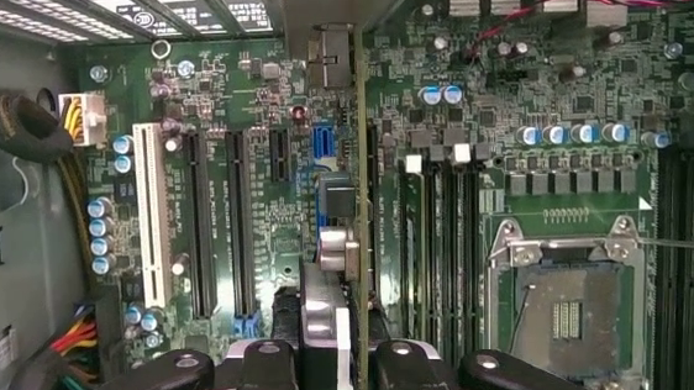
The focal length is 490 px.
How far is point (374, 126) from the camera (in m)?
0.223
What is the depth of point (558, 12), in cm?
20.0
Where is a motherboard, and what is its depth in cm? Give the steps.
Location: (516, 142)
Opposite edges: (88, 161), (663, 212)
Span in the image = sqrt((663 - 88)^2 + (212 - 161)^2) = 577 px
Physical span ≈ 27.8 cm
Depth = focal length * physical span / span in the image = 490 * 27.8 / 577 = 23.6 cm
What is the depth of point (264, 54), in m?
0.229
